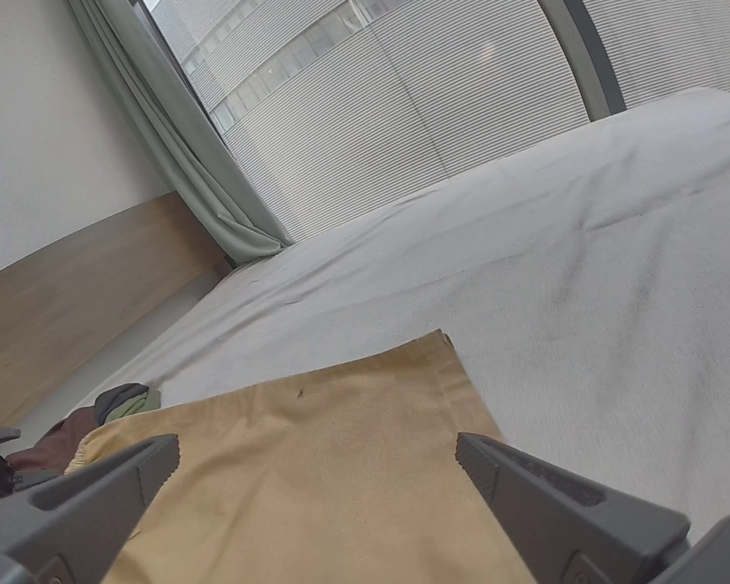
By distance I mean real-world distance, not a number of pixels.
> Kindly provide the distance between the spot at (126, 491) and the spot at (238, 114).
140.5 centimetres
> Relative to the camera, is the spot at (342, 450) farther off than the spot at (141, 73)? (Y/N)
N
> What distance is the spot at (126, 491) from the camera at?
5.0 centimetres
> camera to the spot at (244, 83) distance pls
102.0 centimetres
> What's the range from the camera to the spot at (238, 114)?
109.1 centimetres
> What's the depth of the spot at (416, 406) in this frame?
20.1 centimetres
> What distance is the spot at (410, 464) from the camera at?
16.4 centimetres
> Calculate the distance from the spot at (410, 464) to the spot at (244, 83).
139.4 centimetres
